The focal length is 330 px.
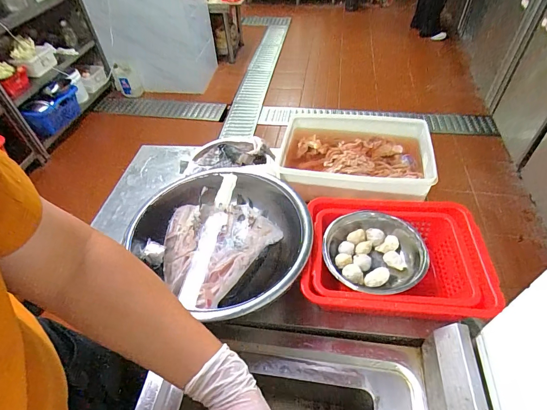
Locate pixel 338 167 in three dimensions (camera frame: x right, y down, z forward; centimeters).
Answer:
(15.5, -8.9, 77.6)

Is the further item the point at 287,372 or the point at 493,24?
the point at 493,24

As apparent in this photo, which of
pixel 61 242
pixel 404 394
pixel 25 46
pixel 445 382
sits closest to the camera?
pixel 61 242

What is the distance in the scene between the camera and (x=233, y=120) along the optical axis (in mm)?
2640

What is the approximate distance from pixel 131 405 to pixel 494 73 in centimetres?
273.4

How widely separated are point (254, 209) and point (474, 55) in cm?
245.0

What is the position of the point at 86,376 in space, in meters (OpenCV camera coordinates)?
(-0.312, 0.287, 0.545)

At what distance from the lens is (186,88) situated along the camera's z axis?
2.704 meters

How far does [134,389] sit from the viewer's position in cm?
56.0

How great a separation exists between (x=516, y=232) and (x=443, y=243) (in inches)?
62.59

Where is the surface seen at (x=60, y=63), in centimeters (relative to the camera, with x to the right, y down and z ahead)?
(-152.5, -101.8, 233.4)

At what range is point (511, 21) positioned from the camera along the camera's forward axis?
1.899 metres

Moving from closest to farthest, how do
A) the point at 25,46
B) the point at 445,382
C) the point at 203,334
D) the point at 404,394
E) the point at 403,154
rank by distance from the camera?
the point at 203,334 → the point at 445,382 → the point at 404,394 → the point at 403,154 → the point at 25,46

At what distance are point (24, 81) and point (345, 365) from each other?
2501 mm

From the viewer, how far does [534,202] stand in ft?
5.733

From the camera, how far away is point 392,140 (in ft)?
2.749

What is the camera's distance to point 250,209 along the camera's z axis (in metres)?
0.694

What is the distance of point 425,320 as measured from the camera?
1.841ft

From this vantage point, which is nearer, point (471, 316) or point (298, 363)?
point (471, 316)

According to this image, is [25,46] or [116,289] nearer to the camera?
[116,289]

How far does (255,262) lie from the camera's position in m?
0.574

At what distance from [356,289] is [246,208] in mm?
282

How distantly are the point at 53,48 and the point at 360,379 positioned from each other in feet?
9.229
